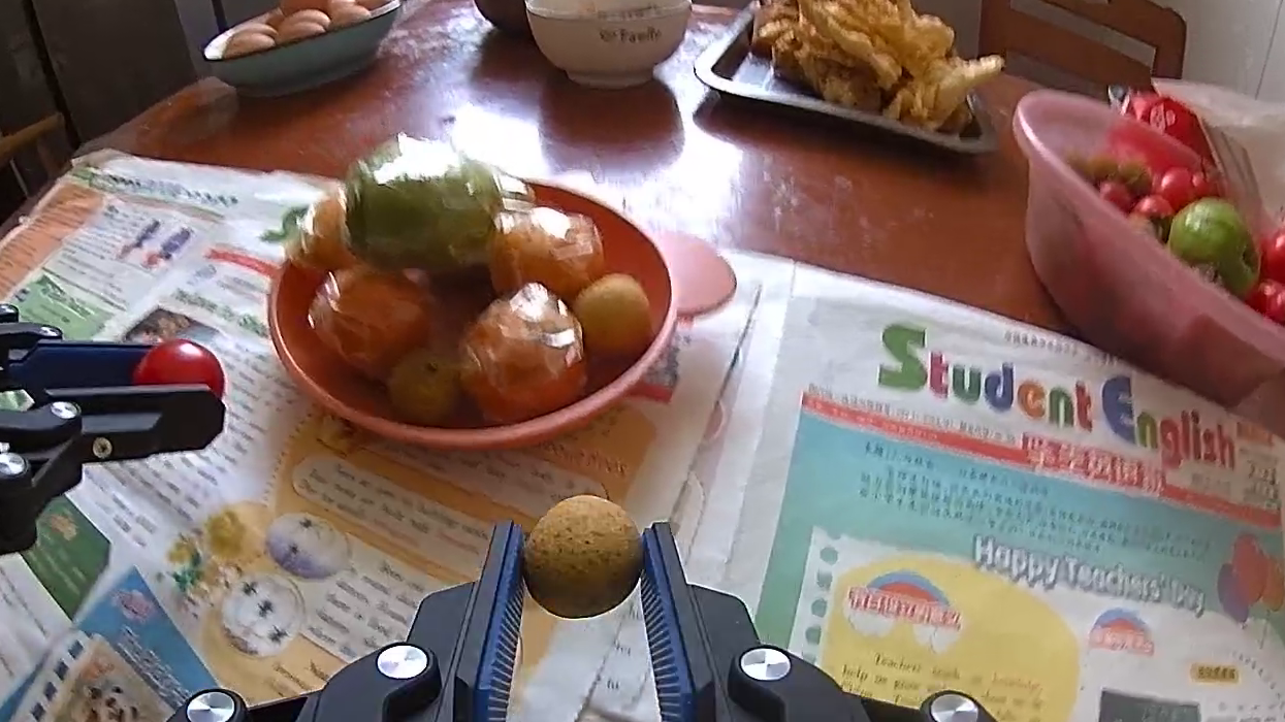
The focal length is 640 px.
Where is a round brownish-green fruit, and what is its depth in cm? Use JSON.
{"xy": [585, 543], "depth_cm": 11.4}
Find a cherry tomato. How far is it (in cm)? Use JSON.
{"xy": [178, 361], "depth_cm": 15.4}
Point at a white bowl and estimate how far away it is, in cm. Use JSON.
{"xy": [608, 35], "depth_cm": 34.8}
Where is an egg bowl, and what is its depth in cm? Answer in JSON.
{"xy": [310, 63], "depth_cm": 41.7}
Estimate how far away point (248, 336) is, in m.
0.236
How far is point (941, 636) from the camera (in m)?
0.146
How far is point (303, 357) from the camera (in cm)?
20.1
